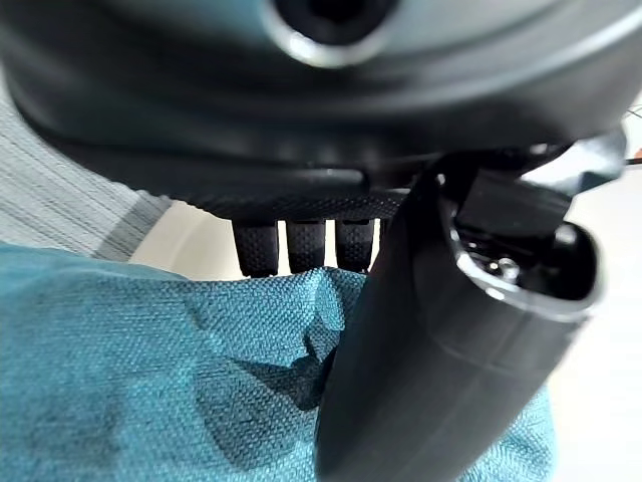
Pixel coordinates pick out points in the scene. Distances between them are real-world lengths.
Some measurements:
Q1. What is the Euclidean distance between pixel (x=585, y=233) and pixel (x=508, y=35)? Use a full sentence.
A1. Pixel (x=585, y=233) and pixel (x=508, y=35) sit about 52 mm from each other.

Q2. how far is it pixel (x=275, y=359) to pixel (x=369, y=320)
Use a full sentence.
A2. The estimated distance from pixel (x=369, y=320) to pixel (x=275, y=359) is 32 mm.

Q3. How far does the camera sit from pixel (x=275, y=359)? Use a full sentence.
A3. The scene depth at pixel (x=275, y=359) is 94 mm.

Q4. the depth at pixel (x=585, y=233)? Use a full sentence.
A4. The photo places pixel (x=585, y=233) at a depth of 74 mm.

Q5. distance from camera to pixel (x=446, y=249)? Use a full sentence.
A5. The scene depth at pixel (x=446, y=249) is 67 mm.

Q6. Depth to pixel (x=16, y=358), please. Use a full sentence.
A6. As far as I can tell, pixel (x=16, y=358) is 106 mm from the camera.

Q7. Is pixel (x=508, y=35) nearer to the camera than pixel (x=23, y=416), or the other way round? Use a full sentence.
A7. Between pixel (x=23, y=416) and pixel (x=508, y=35), the lens is nearest to pixel (x=508, y=35).

